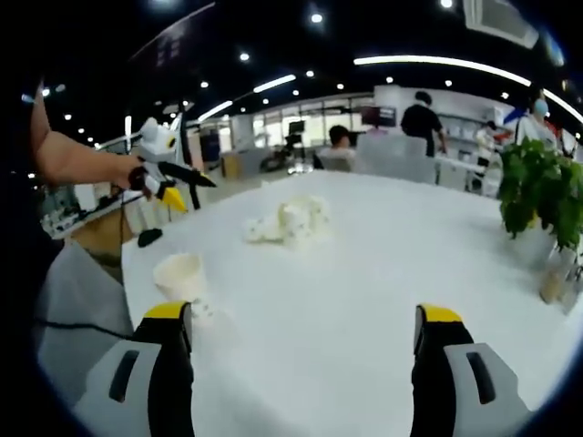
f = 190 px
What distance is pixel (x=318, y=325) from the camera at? approximately 22.6 centimetres
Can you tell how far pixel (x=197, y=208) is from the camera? approximately 83.1 centimetres
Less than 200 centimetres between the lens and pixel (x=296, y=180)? yep
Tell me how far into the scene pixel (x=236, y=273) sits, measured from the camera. approximately 33.7 centimetres
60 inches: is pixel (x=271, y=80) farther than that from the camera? yep
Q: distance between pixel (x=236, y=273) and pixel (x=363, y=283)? approximately 22.7 centimetres
